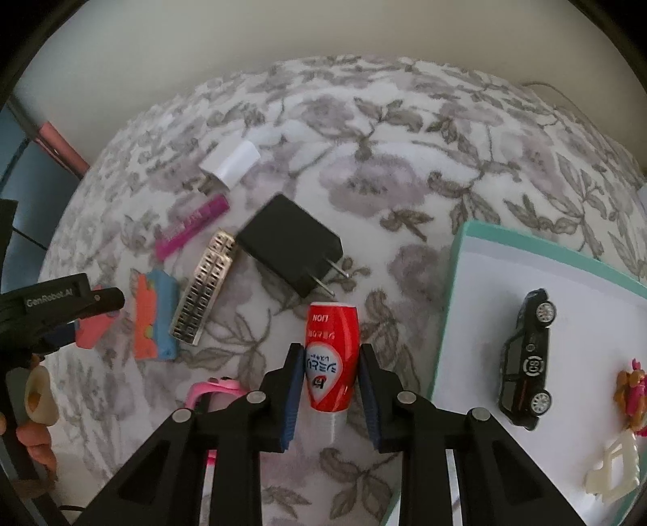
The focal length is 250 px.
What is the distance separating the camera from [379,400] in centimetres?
7.5

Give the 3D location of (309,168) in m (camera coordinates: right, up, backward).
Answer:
(-0.015, 0.094, -0.185)

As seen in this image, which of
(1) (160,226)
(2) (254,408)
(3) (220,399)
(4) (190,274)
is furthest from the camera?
(1) (160,226)

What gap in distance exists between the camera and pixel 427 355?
0.421 ft

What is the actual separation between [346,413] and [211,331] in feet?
0.34

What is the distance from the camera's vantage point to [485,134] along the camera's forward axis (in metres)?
0.17

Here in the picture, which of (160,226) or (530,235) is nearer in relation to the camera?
(530,235)

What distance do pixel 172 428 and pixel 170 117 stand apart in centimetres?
50.6

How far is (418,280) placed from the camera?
142 mm

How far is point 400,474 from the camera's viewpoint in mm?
108

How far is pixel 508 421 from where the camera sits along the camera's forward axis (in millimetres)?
100

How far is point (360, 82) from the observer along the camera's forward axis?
0.735ft

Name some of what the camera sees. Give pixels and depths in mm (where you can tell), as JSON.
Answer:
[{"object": "patterned metal bar", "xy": [206, 291], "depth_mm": 154}, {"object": "pink ring", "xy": [214, 389]}, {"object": "white charger", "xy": [231, 162], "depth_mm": 180}, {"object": "black toy car", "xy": [526, 360], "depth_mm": 87}, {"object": "red tube", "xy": [332, 336], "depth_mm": 105}, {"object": "magenta stick", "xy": [194, 225], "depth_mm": 182}]

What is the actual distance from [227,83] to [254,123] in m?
0.22

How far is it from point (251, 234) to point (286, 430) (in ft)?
0.36

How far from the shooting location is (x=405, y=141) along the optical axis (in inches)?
7.04

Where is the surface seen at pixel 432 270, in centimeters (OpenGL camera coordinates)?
(6.4, 0.9, -14.2)

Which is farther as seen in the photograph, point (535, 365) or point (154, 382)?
point (154, 382)
